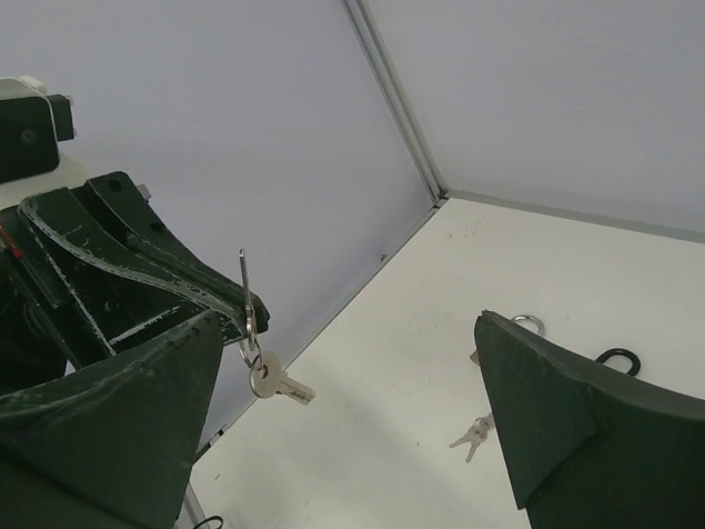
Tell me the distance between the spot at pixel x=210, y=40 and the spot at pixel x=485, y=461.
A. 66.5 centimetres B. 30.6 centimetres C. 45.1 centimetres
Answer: A. 66.5 centimetres
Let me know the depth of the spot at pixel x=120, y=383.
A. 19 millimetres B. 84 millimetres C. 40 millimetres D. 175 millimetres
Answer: B. 84 millimetres
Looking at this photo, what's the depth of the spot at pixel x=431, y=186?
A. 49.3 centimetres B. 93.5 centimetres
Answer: B. 93.5 centimetres
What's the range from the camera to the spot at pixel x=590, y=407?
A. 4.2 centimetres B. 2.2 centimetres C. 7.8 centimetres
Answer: C. 7.8 centimetres
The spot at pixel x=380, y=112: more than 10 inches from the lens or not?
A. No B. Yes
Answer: B. Yes
